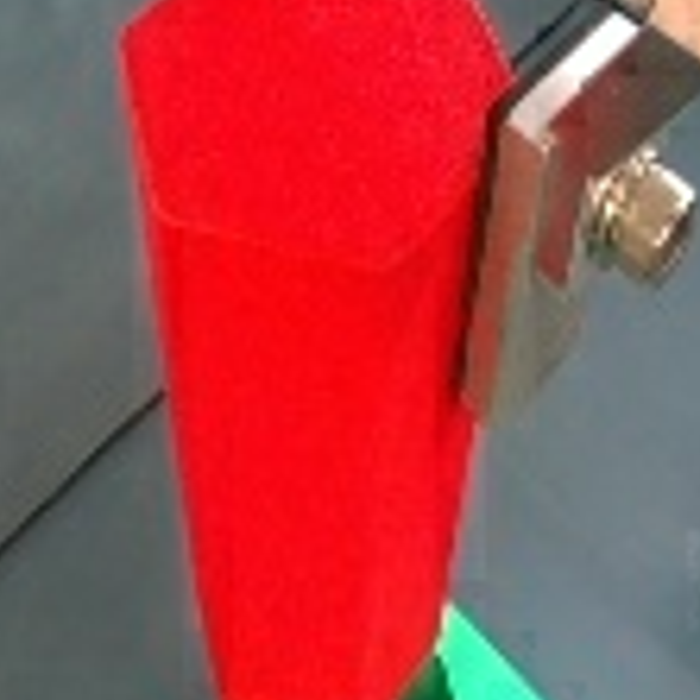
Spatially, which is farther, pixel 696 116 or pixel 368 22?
pixel 696 116

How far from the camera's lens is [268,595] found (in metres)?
0.148

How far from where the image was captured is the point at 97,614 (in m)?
0.449

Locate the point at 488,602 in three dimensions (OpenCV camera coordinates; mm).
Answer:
(65, 89, 460)

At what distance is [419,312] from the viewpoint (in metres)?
0.117

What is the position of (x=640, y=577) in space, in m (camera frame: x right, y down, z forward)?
(0.138, 0.082, 0.471)

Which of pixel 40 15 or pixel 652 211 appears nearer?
pixel 652 211

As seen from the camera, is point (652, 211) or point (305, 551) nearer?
point (652, 211)

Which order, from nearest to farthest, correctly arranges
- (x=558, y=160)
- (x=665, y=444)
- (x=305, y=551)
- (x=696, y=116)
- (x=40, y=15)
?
(x=558, y=160) < (x=305, y=551) < (x=40, y=15) < (x=665, y=444) < (x=696, y=116)

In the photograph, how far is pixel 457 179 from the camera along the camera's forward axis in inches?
4.56

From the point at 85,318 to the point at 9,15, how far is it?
111 mm

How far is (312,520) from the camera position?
13.5 centimetres

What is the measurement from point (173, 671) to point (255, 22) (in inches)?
13.60

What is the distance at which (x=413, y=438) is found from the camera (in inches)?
5.17

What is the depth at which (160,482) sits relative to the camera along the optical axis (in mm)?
487

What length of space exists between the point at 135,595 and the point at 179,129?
0.362 m

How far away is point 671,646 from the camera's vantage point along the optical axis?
45.3 cm

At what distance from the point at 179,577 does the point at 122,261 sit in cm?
12.3

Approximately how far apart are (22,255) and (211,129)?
1.219 feet

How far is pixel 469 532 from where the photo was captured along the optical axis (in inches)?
18.80

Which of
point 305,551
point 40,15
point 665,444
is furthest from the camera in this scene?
point 665,444

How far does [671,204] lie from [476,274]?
0.024 metres

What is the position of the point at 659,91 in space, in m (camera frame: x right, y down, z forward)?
(0.035, -0.022, 0.115)
